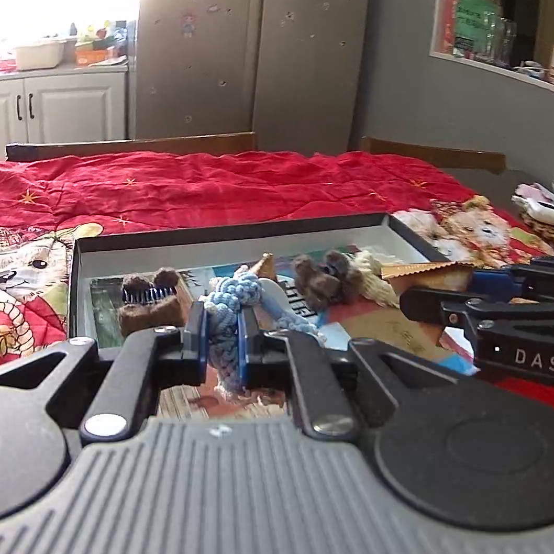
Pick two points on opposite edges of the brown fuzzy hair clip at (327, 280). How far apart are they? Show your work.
Actual size: about 5.6 cm
Edges: (295, 285), (362, 275)
Size in the image = sqrt((362 - 295)^2 + (285 - 275)^2) = 68 px
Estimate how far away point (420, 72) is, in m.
1.244
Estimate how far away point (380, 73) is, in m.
1.440
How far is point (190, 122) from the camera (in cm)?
139.4
